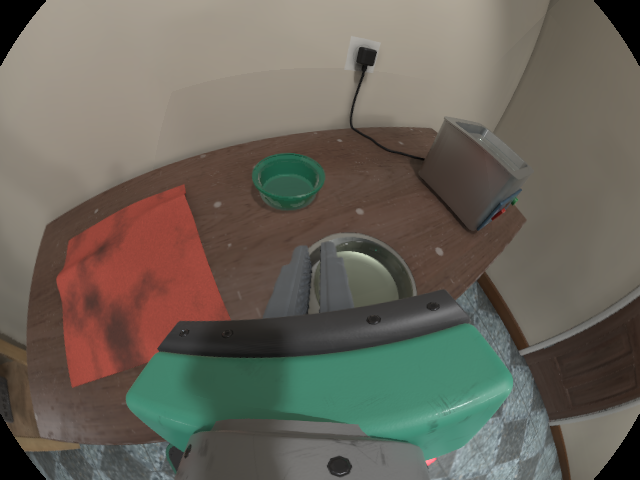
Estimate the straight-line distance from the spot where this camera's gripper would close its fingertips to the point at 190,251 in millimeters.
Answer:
162

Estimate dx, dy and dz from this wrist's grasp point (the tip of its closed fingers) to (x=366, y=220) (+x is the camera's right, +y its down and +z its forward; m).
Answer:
(0.068, -0.042, 0.118)

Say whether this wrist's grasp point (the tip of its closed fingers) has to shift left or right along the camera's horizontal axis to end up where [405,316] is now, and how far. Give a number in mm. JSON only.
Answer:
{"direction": "right", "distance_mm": 30}

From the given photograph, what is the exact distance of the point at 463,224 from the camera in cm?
33.5

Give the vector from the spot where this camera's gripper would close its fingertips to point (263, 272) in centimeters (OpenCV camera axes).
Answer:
(-6.0, 2.2, 5.1)

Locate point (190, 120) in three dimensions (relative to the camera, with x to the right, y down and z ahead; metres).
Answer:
(-0.230, -0.212, 0.301)

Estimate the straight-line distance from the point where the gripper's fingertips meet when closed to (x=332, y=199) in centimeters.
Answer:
15.3

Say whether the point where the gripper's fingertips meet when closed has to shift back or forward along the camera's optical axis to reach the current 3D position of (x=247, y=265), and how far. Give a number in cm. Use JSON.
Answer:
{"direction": "forward", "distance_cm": 5.3}

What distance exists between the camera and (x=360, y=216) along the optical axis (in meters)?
0.305

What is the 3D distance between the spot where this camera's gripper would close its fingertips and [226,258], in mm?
119

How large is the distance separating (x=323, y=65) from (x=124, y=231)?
1.463 feet

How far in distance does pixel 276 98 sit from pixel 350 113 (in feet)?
0.591

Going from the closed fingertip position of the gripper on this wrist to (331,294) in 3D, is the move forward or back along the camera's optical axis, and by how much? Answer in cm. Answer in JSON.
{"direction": "back", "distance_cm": 8.3}

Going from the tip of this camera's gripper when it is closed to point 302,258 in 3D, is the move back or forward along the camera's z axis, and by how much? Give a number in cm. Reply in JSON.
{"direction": "back", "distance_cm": 3.1}

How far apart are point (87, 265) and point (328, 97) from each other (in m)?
0.524

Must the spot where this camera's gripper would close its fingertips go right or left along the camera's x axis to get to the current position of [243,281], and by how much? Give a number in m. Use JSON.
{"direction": "left", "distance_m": 0.080}

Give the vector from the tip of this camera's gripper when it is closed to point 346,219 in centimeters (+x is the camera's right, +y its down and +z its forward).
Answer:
(3.9, -4.2, 11.3)

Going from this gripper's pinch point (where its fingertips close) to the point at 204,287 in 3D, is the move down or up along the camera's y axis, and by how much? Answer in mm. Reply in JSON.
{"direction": "down", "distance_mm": 38}

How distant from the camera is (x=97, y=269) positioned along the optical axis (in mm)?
183

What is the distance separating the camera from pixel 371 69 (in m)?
0.372
